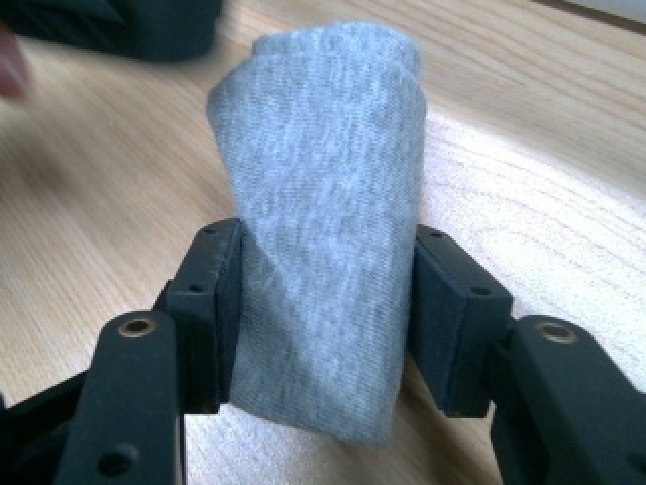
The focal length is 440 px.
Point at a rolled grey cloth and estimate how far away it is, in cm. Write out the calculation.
Position in the image: (324, 203)
Edges: (316, 29), (316, 431)
Span in pixels = 431 - 29 = 402 px
True span: about 7.7 cm
Depth = focal length * true span / span in pixels = 440 * 7.7 / 402 = 8.4 cm
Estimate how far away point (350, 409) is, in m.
0.074
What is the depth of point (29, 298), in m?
0.146
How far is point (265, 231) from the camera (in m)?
0.088
